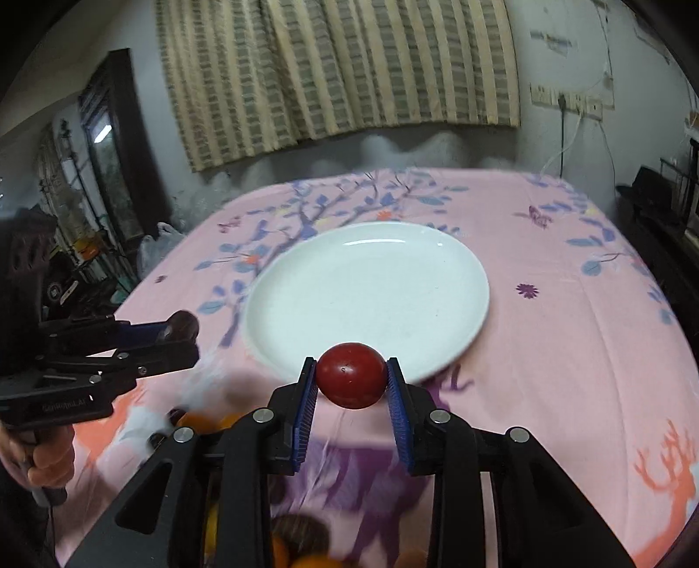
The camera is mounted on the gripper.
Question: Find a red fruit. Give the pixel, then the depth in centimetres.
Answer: column 351, row 374, 10.6 centimetres

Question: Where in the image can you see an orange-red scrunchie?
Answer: no orange-red scrunchie visible

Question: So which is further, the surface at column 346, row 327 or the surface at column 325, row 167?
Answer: surface at column 325, row 167

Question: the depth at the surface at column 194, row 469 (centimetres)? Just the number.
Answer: 5.2

